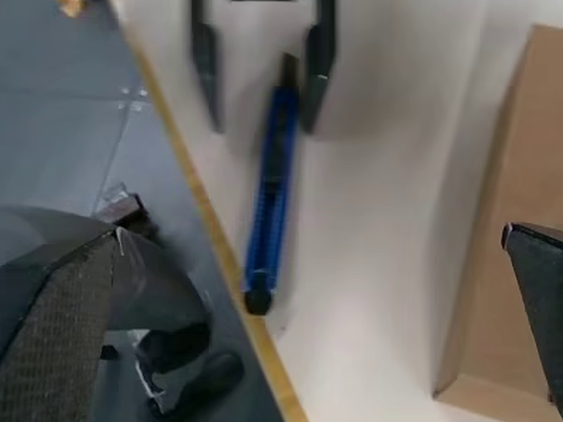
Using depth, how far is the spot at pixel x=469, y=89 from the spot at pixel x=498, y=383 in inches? 6.8 inches
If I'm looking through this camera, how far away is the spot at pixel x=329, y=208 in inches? 10.9 inches
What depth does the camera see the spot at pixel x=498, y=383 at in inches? 6.8 inches
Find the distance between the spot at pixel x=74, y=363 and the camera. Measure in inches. 3.2 inches
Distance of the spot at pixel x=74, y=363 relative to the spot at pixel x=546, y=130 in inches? 7.7 inches
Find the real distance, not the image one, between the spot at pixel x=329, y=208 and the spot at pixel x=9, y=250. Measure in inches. 9.7 inches
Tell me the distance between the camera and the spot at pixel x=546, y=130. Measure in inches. 8.4 inches
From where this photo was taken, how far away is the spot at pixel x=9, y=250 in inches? 15.5 inches
